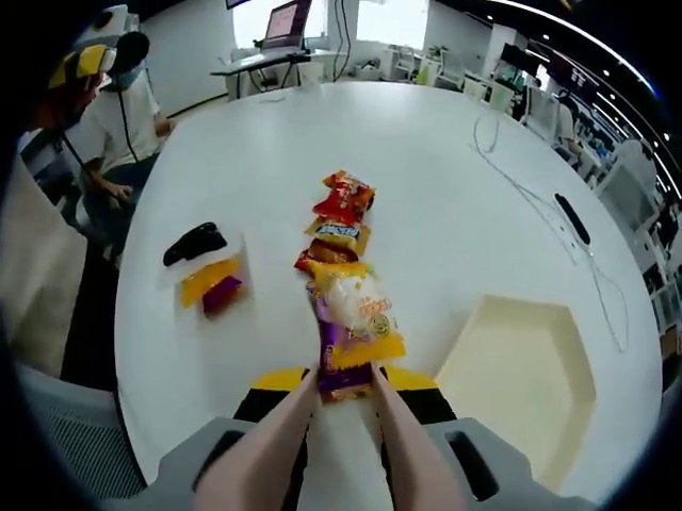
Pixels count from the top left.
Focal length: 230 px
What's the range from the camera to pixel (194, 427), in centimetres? about 10.3 centimetres
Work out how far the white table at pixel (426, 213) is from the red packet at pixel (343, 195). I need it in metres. about 0.106 metres
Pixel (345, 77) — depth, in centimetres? about 325.2 centimetres
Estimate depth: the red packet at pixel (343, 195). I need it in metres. about 0.155 metres
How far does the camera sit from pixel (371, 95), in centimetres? about 45.5 centimetres
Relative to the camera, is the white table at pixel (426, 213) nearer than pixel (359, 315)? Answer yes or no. no
